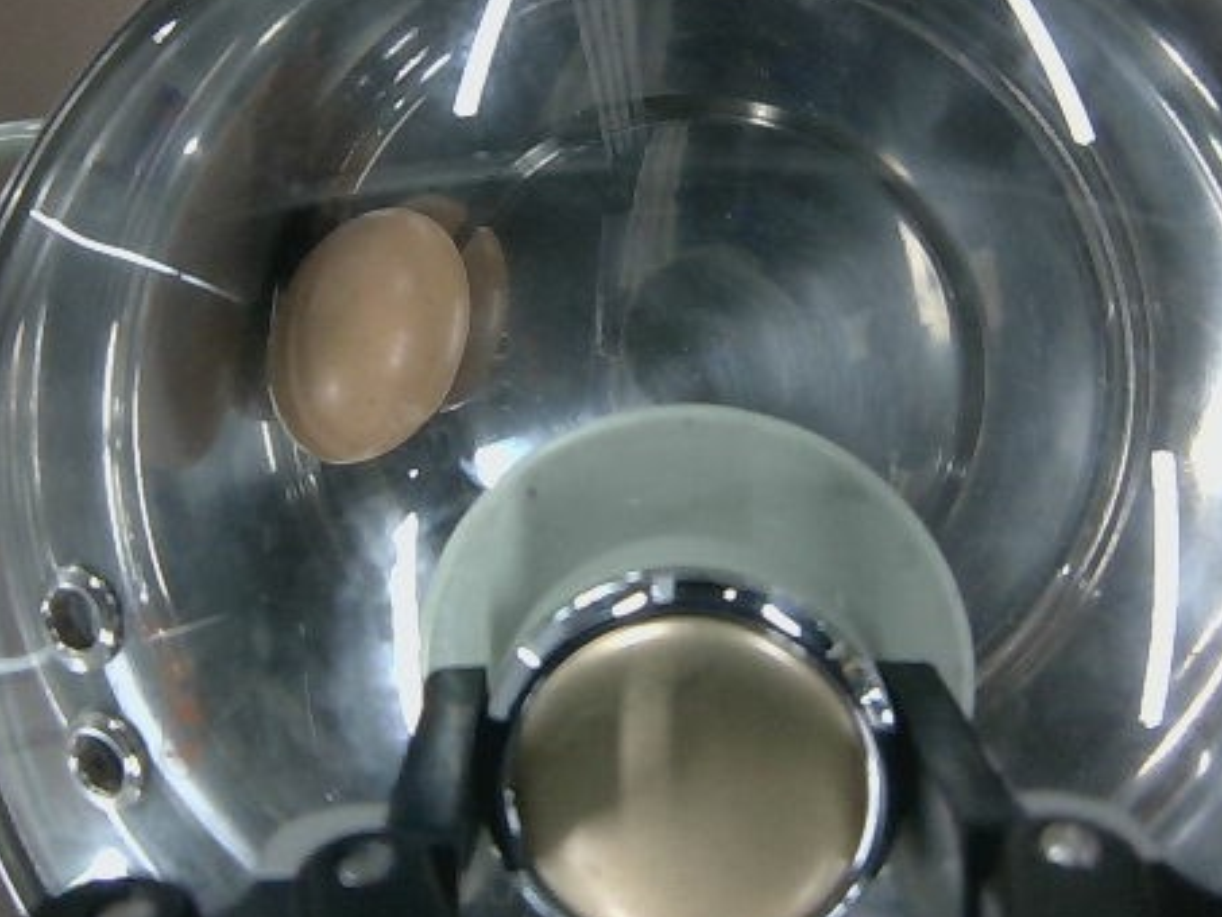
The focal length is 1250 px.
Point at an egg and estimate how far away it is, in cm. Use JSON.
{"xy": [373, 311], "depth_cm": 26.5}
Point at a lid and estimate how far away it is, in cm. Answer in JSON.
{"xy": [859, 114], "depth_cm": 27.2}
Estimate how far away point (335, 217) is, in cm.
27.0
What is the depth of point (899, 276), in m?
0.287
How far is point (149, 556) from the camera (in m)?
0.232
